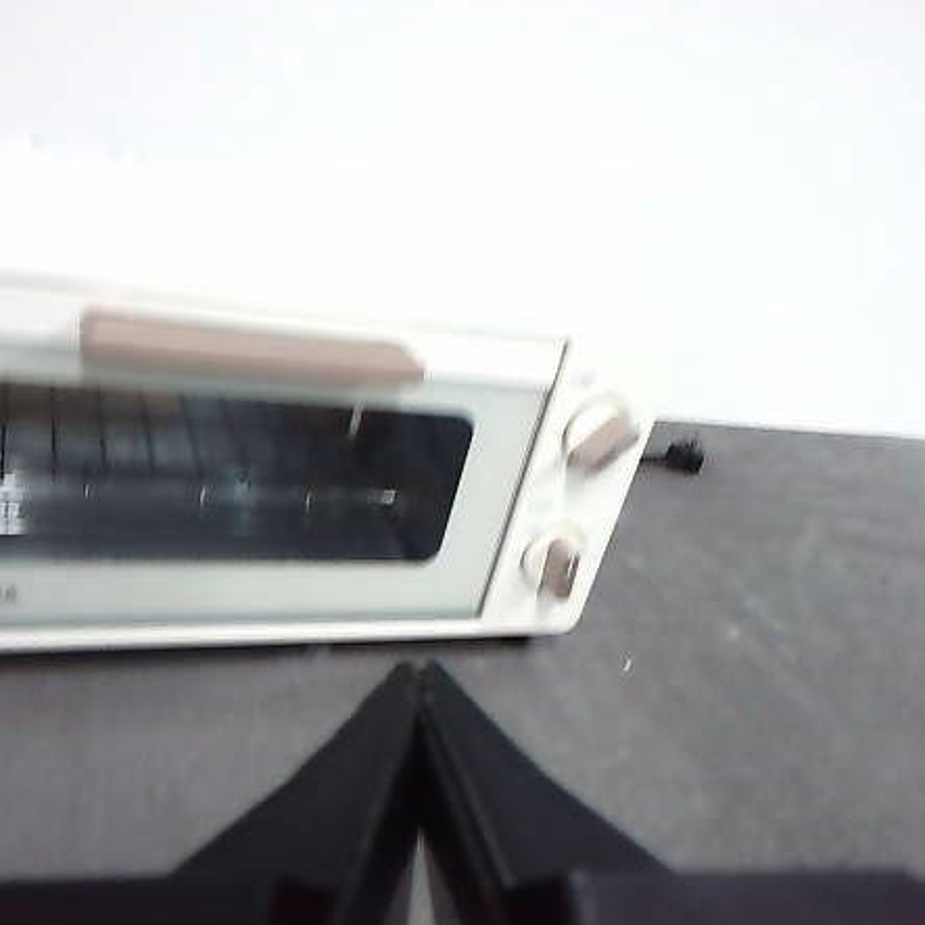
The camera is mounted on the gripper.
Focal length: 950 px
Operator: In the end effector's frame, what is the left/right and up/down move toward the beige handle near 115,339? Round it. Write numbers in words.
Robot: Eleven centimetres left and one centimetre up
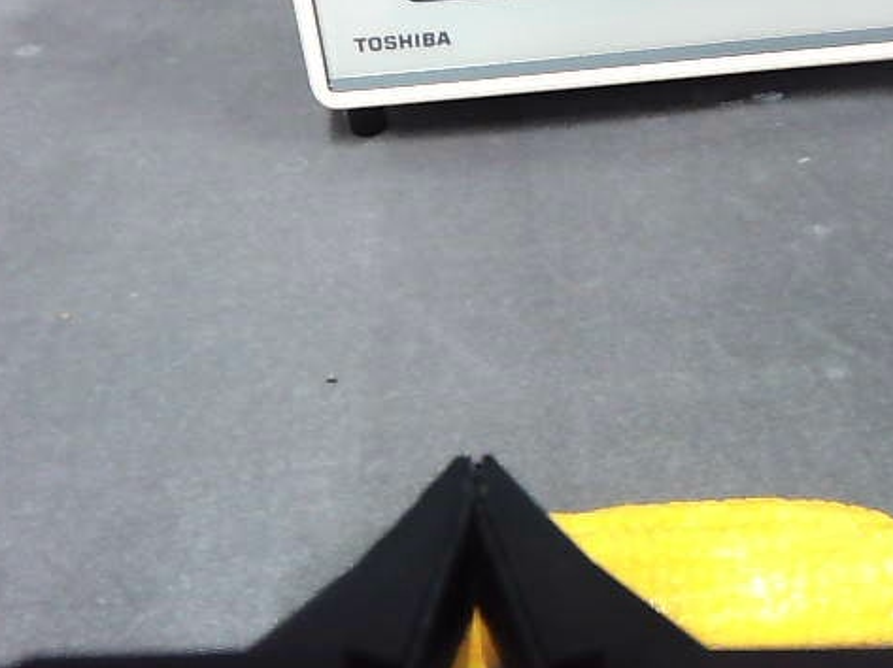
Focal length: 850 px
Operator: In the end effector's frame, what is the left/right and up/down move toward the yellow vegetable near 754,570? Round it. Write numbers in words.
Robot: Six centimetres right and four centimetres down
